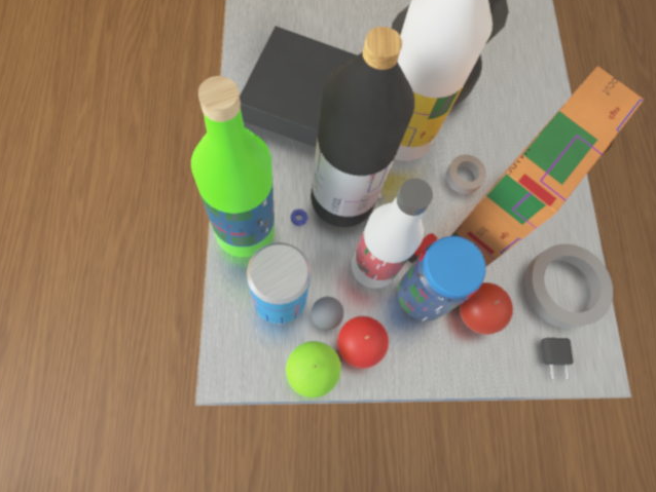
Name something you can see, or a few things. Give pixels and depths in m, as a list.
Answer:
- bottle (360, 129): 0.470 m
- charger (557, 353): 0.646 m

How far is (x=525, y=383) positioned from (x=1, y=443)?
45.19 inches

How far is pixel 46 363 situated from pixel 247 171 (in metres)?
1.040

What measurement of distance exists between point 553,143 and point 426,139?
207 millimetres

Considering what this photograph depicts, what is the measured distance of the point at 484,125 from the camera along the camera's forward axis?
76.4 cm

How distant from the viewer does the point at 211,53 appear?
1.576 m

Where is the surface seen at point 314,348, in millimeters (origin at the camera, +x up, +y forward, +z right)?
(-114, 591, -15)

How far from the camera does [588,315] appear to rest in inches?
25.92

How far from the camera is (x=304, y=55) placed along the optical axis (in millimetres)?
723

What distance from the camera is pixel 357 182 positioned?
56.3cm

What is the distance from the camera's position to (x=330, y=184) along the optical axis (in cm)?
58.9

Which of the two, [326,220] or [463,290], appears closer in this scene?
[463,290]

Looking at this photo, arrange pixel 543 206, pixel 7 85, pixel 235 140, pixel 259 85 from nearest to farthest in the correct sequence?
pixel 235 140 < pixel 543 206 < pixel 259 85 < pixel 7 85

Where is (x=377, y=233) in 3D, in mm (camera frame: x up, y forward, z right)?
(13, 532, 51)

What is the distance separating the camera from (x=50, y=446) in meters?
1.214

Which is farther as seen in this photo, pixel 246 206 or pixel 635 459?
pixel 635 459

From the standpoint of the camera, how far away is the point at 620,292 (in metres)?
1.439

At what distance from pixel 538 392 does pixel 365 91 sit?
43.7cm
